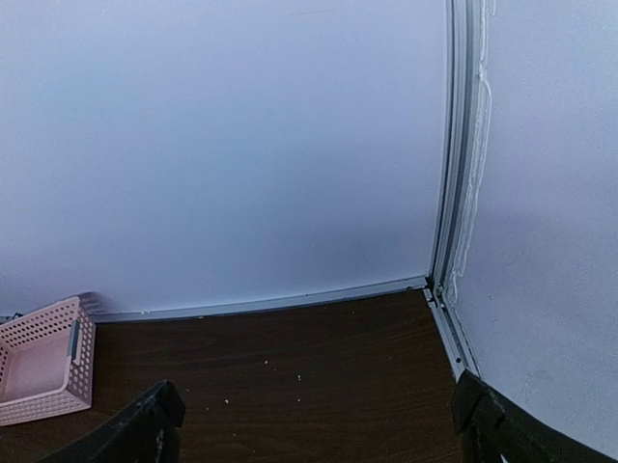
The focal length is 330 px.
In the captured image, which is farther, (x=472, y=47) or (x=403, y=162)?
(x=403, y=162)

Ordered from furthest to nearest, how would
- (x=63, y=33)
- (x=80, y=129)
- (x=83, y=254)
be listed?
1. (x=83, y=254)
2. (x=80, y=129)
3. (x=63, y=33)

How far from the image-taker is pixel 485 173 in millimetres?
383

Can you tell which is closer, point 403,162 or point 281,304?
point 403,162

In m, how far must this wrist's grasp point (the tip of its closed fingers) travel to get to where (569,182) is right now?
0.279

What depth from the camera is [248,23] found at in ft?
1.016

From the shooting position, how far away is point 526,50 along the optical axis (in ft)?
0.793

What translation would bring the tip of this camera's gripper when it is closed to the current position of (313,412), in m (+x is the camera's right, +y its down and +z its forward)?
(-0.002, 0.193, 0.304)

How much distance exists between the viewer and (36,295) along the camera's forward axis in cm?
54.9

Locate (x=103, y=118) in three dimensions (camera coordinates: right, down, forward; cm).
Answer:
(-27.8, -14.8, 35.5)

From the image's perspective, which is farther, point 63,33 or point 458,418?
point 63,33

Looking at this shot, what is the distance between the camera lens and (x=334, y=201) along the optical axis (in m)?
0.461

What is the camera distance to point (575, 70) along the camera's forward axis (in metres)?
0.186

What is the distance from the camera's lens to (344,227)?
49.1cm

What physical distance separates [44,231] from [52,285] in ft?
0.496

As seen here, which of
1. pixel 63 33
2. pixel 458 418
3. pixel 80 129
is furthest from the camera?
pixel 80 129

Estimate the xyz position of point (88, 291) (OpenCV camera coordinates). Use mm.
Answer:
(-455, 126, 545)

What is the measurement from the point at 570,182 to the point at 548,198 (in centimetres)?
3.8

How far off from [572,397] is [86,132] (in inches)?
25.77

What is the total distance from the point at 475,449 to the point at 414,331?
0.423m

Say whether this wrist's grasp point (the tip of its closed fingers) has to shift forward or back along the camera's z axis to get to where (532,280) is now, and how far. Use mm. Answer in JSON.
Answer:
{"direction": "forward", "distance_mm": 207}

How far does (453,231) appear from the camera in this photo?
18.90 inches

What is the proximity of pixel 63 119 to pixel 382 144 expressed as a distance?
0.446m

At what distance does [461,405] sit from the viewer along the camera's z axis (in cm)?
8.8

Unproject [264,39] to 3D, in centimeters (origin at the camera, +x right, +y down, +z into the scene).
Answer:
(-5.6, -21.4, 32.3)

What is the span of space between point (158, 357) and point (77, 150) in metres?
0.356

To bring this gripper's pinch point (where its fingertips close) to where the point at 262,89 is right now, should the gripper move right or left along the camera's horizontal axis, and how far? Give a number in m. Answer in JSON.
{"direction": "left", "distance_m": 0.062}
